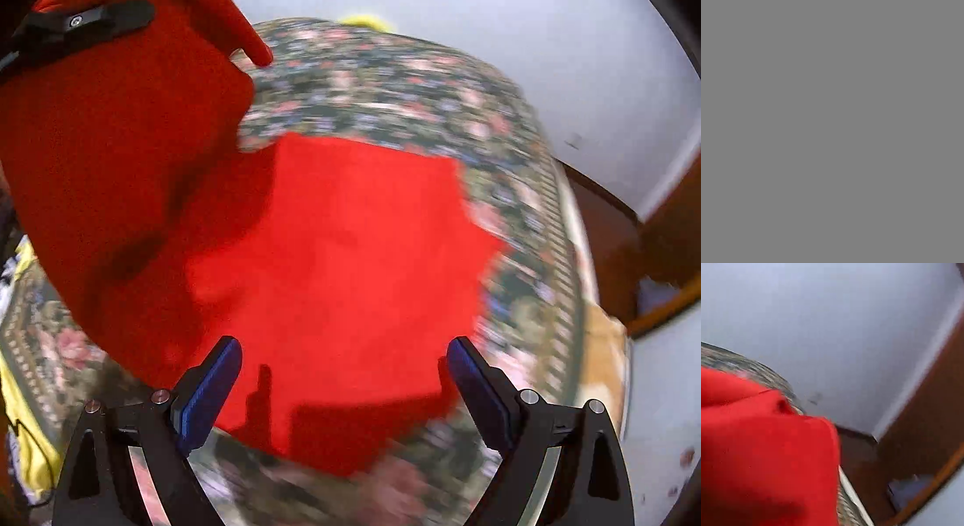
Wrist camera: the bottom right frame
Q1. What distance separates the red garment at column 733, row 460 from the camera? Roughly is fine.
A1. 5 cm or so.

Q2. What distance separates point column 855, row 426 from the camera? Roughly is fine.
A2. 230 cm or so.

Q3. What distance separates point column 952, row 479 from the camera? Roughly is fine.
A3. 117 cm or so.

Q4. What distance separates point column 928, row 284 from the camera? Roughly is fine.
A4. 181 cm or so.

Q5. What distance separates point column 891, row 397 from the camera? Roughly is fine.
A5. 230 cm or so.

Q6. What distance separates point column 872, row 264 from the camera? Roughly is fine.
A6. 151 cm or so.

